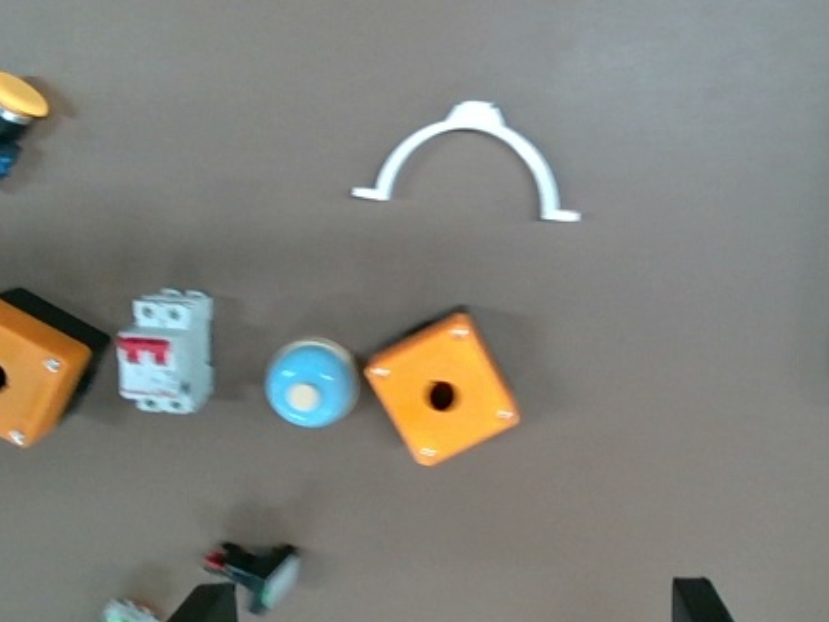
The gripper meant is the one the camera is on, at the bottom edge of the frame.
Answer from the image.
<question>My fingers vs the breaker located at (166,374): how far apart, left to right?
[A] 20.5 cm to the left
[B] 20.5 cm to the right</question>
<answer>A</answer>
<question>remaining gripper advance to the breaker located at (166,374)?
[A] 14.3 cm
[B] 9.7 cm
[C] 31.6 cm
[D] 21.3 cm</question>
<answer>C</answer>
